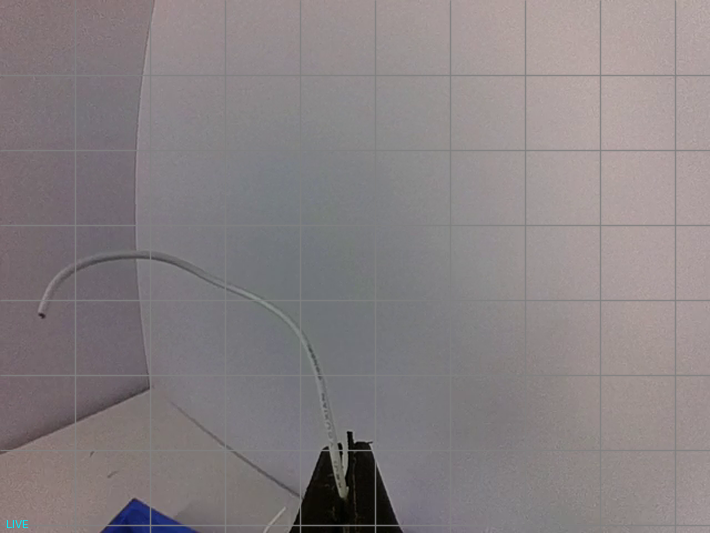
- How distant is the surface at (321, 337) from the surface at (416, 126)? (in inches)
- Roughly 9.6 in
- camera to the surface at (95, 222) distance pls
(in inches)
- Roughly 20.8 in
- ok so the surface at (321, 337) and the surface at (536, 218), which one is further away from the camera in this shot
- The surface at (321, 337)
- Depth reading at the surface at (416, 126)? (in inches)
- Roughly 12.4 in
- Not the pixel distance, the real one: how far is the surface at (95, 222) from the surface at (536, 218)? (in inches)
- Roughly 24.2 in
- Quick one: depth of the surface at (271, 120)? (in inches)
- Roughly 15.7 in
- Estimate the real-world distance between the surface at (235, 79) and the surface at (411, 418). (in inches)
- Roughly 17.4 in
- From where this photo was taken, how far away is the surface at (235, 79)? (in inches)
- Roughly 16.4 in
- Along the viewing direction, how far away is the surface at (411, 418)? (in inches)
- Roughly 14.8 in
